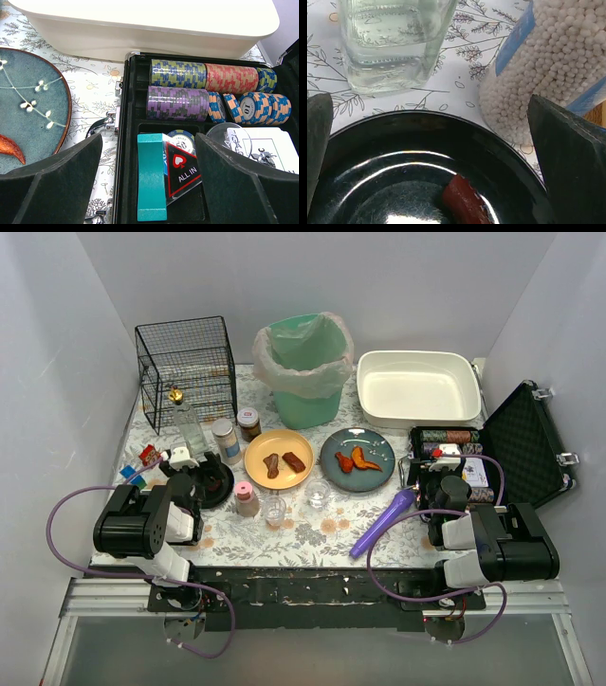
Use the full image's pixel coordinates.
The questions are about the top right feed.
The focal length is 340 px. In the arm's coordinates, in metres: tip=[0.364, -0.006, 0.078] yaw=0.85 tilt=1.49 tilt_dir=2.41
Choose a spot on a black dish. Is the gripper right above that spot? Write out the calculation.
Black dish: at (380, 195)
Going straight down, the gripper lands at: (415, 140)
Gap right in the picture ≈ -0.015 m
Gap up in the picture ≈ -0.028 m
Picture right, in the arm's axes = (cos(yaw), sin(yaw)) = (cos(0.85), sin(0.85)) = (0.660, 0.751)
Picture up, in the arm's axes = (-sin(yaw), cos(yaw)) = (-0.751, 0.660)
Move = gap right × picture right + gap up × picture up = -0.015 × (0.660, 0.751) + (-0.028) × (-0.751, 0.660) = (0.011, -0.030) m
New position = tip + move = (0.364, -0.006) + (0.011, -0.030) = (0.375, -0.036) m
Distance to move = √(0.011² + (-0.030)²) = 0.032 m
Lined up (within 0.02 m)? 0.032 ≥ 0.02, so no
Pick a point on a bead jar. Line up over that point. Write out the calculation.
Bead jar: at (595, 17)
Going straight down, the gripper lands at: (415, 140)
Gap right in the picture ≈ 0.049 m
Gap up in the picture ≈ 0.012 m
Picture right, in the arm's axes = (cos(yaw), sin(yaw)) = (cos(0.85), sin(0.85)) = (0.660, 0.751)
Picture up, in the arm's axes = (-sin(yaw), cos(yaw)) = (-0.751, 0.660)
Move = gap right × picture right + gap up × picture up = 0.049 × (0.660, 0.751) + 0.012 × (-0.751, 0.660) = (0.023, 0.045) m
New position = tip + move = (0.364, -0.006) + (0.023, 0.045) = (0.387, 0.039) m
Distance to move = √(0.023² + 0.045²) = 0.051 m
Lined up before moving (within 0.02 m)? 0.051 ≥ 0.02, so no
